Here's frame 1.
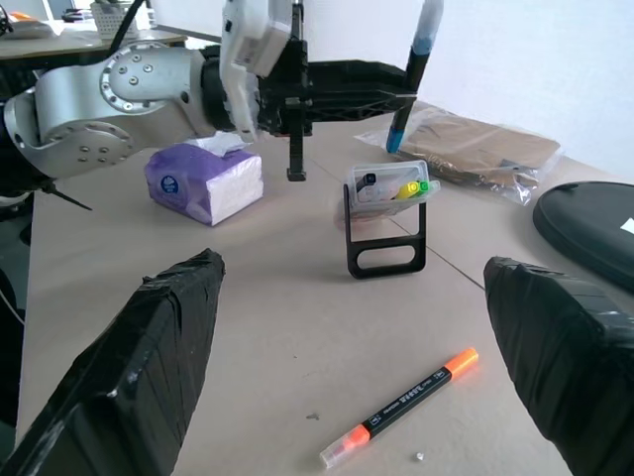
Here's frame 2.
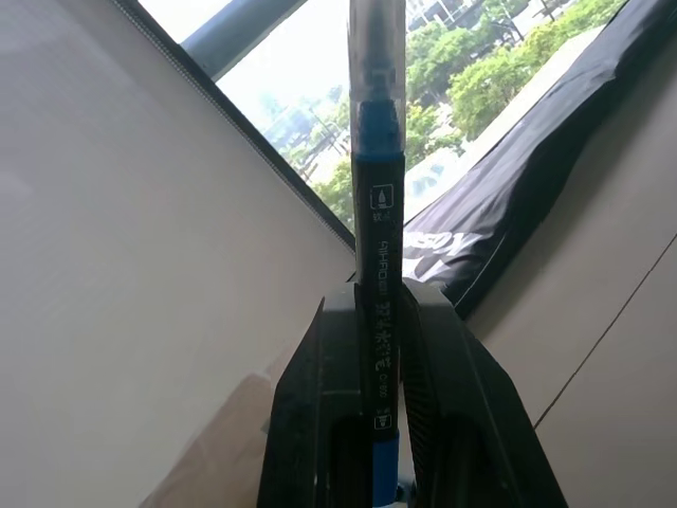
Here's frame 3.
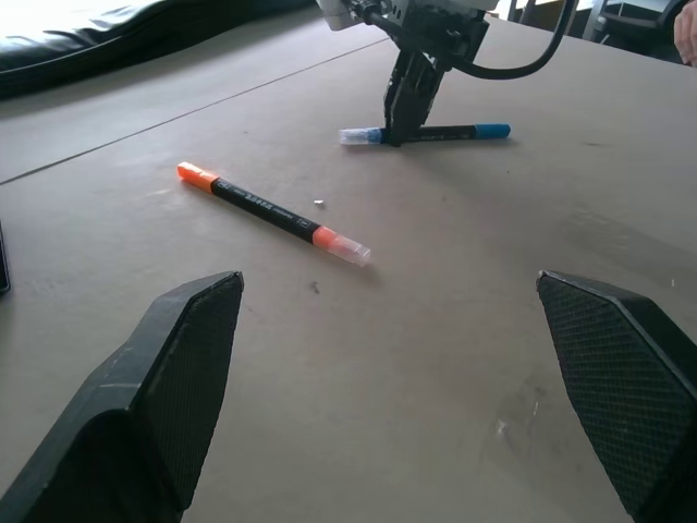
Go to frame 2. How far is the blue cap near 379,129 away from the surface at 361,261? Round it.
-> 0.03 m.
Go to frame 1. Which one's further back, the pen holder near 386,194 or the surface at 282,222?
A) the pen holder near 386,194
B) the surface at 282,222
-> B
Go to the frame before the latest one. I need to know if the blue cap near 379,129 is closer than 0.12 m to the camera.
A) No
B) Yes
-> B
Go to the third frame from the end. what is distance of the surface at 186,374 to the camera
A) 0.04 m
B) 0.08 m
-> B
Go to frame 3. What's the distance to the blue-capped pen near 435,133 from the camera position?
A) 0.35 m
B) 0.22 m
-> A
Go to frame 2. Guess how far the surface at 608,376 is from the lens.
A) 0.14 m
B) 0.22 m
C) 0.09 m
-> B
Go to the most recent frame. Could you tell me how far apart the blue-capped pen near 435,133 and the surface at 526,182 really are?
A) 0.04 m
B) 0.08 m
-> B
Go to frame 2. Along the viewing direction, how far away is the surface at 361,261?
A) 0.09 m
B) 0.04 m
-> A
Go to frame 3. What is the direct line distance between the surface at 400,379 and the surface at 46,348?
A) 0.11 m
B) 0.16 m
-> B
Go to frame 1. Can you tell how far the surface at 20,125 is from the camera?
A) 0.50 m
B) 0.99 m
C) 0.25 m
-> C
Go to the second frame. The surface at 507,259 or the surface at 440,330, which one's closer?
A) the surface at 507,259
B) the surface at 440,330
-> B
